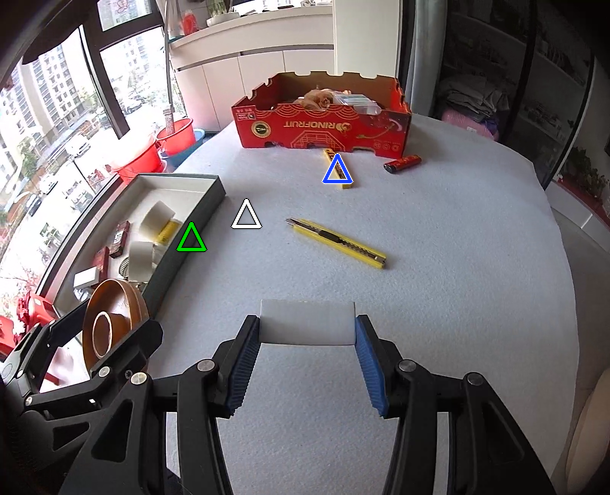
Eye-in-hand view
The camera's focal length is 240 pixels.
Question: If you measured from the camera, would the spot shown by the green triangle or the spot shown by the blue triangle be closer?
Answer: The spot shown by the green triangle

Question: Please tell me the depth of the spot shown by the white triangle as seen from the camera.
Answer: 30.0 cm

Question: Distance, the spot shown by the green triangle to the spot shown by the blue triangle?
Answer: 22.6 cm

